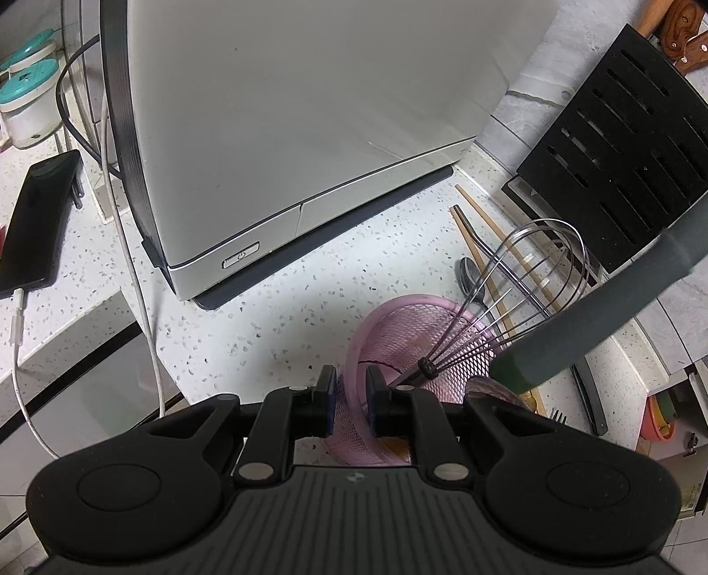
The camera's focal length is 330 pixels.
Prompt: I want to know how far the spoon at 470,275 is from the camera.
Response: 30.3 centimetres

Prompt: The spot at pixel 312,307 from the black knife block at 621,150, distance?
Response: 33.1 centimetres

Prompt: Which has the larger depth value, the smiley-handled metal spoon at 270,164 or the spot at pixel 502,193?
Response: no smiley-handled metal spoon in this image

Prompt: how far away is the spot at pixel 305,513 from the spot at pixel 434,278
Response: 27.5 centimetres

